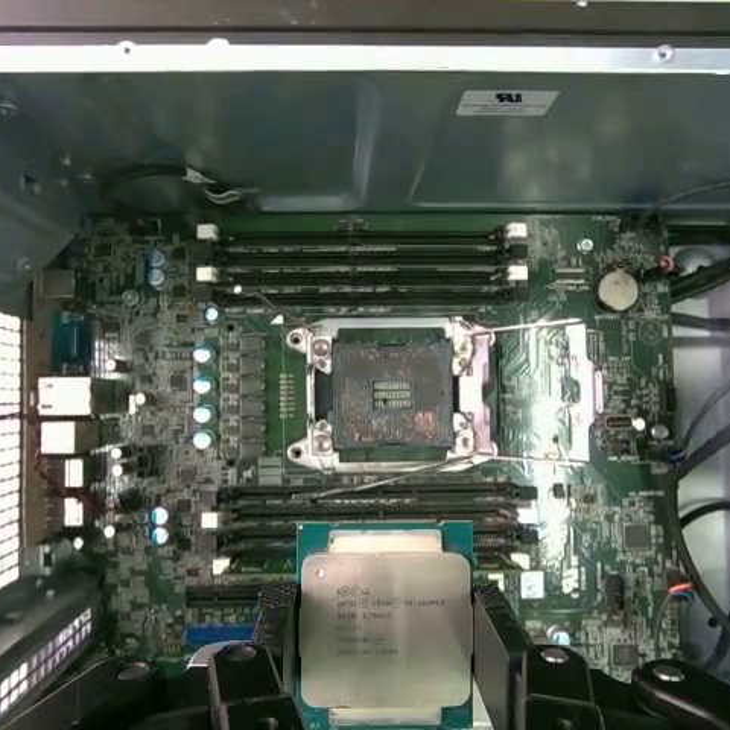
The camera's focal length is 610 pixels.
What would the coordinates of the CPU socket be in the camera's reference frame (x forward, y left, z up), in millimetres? [297, -24, -6]
